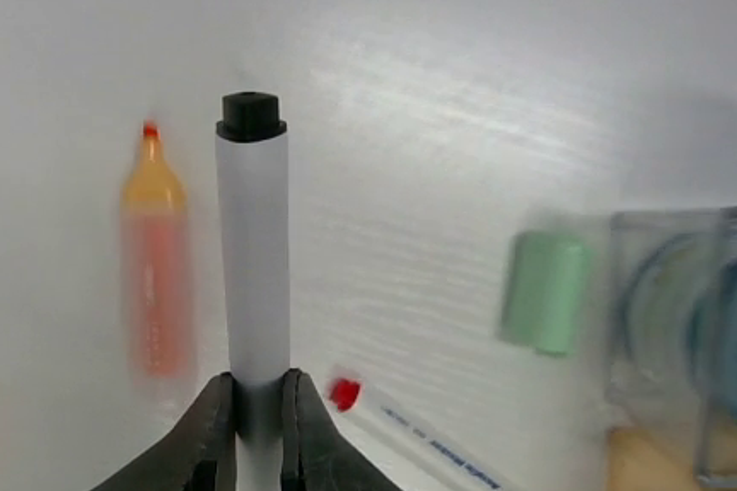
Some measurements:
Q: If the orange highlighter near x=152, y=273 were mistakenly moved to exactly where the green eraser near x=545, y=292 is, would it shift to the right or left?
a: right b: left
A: a
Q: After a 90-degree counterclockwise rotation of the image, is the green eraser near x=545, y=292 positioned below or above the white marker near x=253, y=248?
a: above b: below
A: a
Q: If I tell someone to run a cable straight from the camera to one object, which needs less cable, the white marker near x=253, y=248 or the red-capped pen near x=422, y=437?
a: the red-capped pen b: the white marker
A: b
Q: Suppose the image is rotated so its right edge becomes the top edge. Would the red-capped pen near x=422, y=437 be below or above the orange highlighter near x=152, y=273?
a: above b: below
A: a
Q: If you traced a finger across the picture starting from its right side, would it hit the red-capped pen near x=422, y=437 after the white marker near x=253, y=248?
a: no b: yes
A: a
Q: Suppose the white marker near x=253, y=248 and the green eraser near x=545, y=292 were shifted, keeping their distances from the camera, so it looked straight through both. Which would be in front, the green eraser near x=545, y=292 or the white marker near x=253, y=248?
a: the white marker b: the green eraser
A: a
